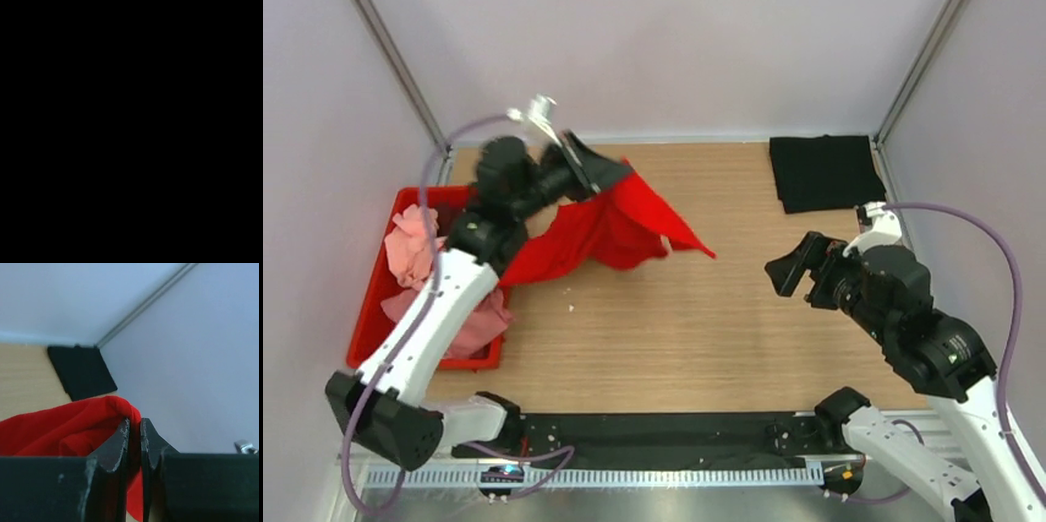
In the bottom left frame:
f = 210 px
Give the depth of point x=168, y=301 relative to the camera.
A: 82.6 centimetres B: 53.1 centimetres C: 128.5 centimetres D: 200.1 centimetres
A
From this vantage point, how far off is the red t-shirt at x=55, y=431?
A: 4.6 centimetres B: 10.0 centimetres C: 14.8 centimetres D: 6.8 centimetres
C
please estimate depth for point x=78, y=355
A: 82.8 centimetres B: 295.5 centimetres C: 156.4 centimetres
A
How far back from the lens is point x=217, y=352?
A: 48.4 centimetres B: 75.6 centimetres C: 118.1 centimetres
B
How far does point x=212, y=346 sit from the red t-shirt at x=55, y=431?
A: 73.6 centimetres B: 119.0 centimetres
A
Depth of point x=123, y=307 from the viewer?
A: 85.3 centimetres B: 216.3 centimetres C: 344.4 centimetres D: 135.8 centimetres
A
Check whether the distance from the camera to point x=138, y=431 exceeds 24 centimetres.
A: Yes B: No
B
